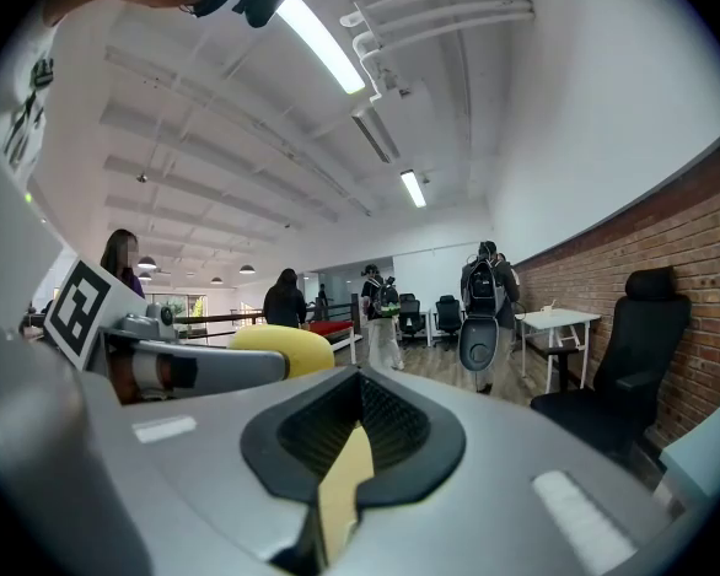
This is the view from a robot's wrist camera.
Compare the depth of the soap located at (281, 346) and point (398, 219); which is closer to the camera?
soap located at (281, 346)
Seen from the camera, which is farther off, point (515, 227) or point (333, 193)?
point (333, 193)
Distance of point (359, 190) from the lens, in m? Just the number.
3.80
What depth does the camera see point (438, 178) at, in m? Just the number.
3.02
